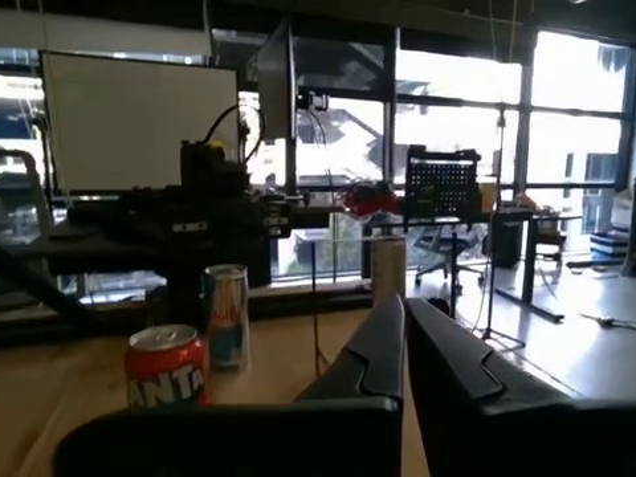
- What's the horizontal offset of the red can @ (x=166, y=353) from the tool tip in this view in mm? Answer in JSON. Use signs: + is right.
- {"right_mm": -181}
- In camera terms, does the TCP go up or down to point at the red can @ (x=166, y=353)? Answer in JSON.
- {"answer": "down"}
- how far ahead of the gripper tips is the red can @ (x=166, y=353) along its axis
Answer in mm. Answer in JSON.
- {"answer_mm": 201}
